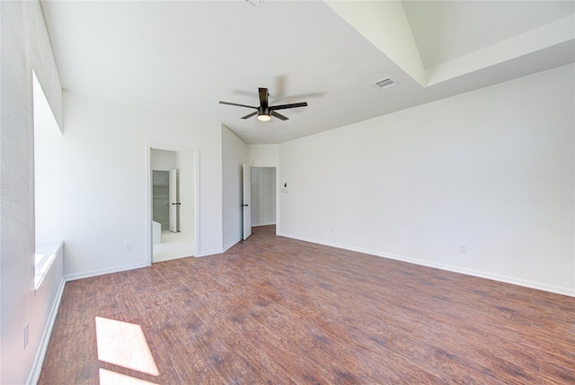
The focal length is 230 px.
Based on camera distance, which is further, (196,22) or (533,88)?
(533,88)

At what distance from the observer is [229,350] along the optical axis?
186 centimetres

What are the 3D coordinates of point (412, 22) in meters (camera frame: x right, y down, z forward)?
(1.62, -2.19, 2.99)

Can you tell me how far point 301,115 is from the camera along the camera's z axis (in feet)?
14.6

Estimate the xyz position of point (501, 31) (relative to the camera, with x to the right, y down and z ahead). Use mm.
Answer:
(2493, -1876, 2693)

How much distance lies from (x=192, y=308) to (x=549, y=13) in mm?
4946

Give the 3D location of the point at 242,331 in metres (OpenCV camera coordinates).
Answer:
(-0.41, 1.27, 2.11)

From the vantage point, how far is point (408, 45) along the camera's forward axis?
301 centimetres

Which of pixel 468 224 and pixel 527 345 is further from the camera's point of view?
pixel 468 224

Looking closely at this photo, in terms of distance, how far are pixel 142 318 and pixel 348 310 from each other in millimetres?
2121

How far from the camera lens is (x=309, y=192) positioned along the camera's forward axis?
6.05 m

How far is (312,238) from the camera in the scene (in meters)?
5.95

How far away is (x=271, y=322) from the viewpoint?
7.40 ft

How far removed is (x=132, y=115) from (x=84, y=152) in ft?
3.01

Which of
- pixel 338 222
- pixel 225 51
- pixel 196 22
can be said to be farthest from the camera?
pixel 338 222

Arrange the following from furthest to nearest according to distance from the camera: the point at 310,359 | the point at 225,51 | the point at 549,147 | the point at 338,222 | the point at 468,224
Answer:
the point at 338,222
the point at 468,224
the point at 549,147
the point at 225,51
the point at 310,359

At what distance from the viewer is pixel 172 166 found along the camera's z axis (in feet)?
25.2

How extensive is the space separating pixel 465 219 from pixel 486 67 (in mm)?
2114

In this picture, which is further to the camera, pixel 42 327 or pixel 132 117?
pixel 132 117

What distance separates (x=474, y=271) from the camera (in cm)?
347

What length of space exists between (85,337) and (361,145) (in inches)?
196

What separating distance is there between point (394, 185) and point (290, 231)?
314 cm

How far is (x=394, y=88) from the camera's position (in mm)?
3395
